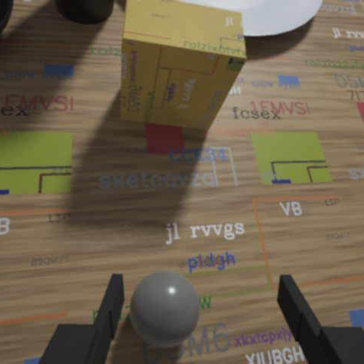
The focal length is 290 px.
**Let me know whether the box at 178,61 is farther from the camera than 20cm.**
No

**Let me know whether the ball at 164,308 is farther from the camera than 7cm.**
Yes

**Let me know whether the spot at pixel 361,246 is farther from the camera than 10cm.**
Yes

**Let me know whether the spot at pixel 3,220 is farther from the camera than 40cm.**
No

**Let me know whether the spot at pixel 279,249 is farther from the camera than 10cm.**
Yes

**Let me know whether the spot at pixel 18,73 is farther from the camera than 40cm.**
No

